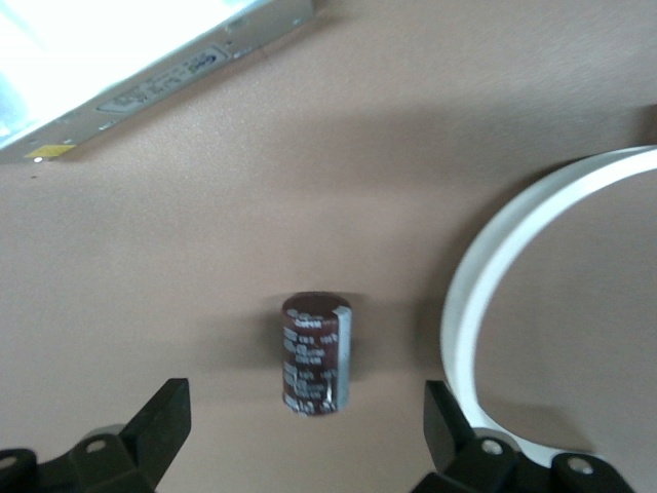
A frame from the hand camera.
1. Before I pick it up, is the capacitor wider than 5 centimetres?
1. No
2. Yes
1
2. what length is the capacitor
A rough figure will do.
5 centimetres
